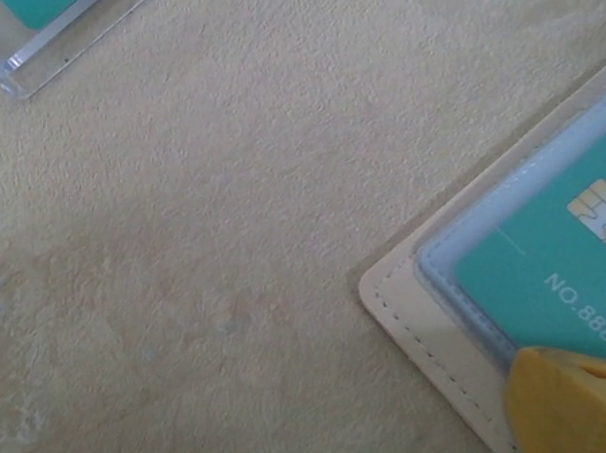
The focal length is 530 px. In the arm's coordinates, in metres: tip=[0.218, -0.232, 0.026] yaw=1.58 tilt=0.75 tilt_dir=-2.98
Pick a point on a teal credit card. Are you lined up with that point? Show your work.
Teal credit card: at (601, 237)
Going straight down, the gripper lands at: (250, 373)
Error right in the image ~ 0.065 m
Error up in the image ~ 0.024 m
Image right, in the arm's axes = (cos(yaw), sin(yaw)) = (cos(1.58), sin(1.58)) = (-0.009, 1.000)
Image up, in the arm's axes = (-sin(yaw), cos(yaw)) = (-1.000, -0.009)
Move = error right * image right + error up * image up = 0.065 * (-0.009, 1.000) + 0.024 * (-1.000, -0.009) = (-0.025, 0.065) m
Target = tip + move = (0.218, -0.232) + (-0.025, 0.065) = (0.193, -0.167) m
Distance to move = sqrt((-0.025)**2 + 0.065**2) = 0.070 m
Lined up (within 0.02 m)? 0.070 >= 0.02, so no
